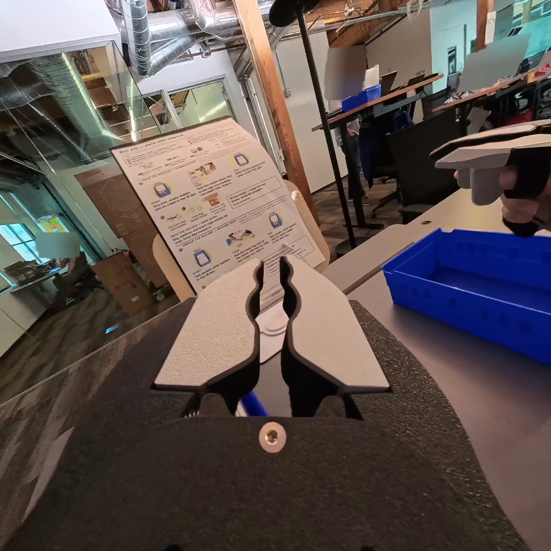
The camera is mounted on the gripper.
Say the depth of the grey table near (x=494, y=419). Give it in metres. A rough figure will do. about 0.30m
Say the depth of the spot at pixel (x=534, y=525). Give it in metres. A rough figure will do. about 0.23m
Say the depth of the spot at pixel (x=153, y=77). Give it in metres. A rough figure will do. about 3.11m
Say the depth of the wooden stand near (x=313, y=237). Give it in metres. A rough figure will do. about 0.54m
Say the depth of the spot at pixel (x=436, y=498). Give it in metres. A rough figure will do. about 0.04m
